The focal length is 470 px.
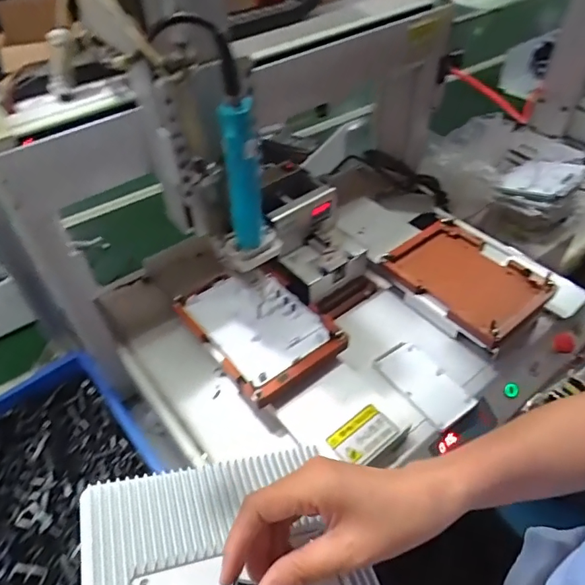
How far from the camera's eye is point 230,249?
1.808ft

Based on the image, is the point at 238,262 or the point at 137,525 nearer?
the point at 137,525

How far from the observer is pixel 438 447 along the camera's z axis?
1.963ft

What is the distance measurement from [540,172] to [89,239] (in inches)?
40.30

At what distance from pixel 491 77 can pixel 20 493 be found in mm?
1766

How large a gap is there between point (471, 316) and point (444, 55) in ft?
1.429

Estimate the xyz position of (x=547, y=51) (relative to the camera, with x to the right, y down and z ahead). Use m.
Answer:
(0.806, -0.762, 1.482)

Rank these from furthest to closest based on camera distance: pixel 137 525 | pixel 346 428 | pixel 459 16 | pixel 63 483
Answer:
1. pixel 459 16
2. pixel 63 483
3. pixel 346 428
4. pixel 137 525

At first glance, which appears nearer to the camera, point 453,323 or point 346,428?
point 346,428

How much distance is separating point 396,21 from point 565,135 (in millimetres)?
671

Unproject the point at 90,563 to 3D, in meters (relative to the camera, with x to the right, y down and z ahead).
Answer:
(-0.126, 0.169, 0.293)

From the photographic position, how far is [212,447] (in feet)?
1.987

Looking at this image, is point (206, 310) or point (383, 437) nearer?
point (383, 437)

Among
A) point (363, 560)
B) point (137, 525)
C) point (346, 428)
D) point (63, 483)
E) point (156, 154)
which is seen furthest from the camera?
point (63, 483)

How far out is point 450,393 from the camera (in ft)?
2.088

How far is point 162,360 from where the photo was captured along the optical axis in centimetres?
69.6

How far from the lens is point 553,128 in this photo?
1128 millimetres

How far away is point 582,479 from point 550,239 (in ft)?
2.555

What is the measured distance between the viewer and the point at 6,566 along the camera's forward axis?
0.576 m

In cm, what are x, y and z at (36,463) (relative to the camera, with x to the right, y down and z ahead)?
(-36.4, 24.4, 66.7)

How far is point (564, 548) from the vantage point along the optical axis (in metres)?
0.476

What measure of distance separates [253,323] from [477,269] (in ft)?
1.168

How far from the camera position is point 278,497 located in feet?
0.939
